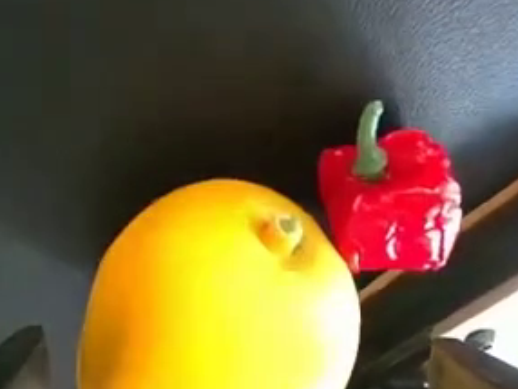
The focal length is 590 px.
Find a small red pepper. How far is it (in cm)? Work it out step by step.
Location: (392, 199)
Endpoints: (365, 107), (413, 270)
Span in the image = √((413 − 365)² + (270 − 107)²) = 170 px
True span ≈ 3.3 cm
Distance from the camera = focal length × true span / span in the image = 590 × 3.3 / 170 = 11.5 cm
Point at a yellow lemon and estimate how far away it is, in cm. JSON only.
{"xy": [220, 330], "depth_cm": 10.0}
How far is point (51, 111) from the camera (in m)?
0.108
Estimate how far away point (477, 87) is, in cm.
11.4
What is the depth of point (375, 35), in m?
0.104
